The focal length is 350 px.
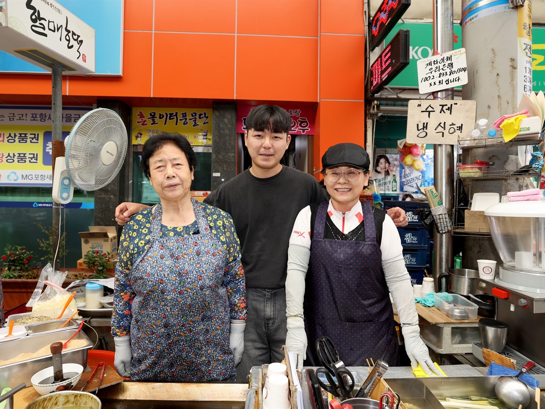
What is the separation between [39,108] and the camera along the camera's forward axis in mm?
6087

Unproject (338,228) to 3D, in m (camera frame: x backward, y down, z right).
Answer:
(-2.02, 0.14, 0.38)

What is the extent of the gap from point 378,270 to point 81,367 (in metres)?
1.52

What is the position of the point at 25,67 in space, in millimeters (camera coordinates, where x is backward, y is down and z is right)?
(-5353, -2127, -3851)

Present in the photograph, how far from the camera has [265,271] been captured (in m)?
2.26

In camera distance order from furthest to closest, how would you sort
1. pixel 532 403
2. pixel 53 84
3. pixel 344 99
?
pixel 344 99, pixel 53 84, pixel 532 403

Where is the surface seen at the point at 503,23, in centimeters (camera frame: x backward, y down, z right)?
(-286, -147, 188)

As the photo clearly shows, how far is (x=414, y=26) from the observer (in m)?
5.53

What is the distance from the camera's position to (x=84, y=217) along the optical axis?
241 inches

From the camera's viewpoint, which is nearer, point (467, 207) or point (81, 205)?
point (467, 207)

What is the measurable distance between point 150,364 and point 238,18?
544 cm

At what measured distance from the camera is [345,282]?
6.47ft

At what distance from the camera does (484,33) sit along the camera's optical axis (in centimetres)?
295

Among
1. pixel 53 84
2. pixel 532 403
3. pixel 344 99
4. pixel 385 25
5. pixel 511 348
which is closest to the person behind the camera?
pixel 532 403

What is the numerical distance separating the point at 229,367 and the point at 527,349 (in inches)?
60.0

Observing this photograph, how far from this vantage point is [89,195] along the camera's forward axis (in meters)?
6.15

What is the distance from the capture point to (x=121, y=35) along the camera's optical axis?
17.8ft

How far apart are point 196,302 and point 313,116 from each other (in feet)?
16.2

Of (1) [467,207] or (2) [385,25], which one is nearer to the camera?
(1) [467,207]

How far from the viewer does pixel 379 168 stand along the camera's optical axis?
21.3 ft

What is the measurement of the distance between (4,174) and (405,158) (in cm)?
703

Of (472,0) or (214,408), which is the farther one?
(472,0)

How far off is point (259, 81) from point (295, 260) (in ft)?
14.3
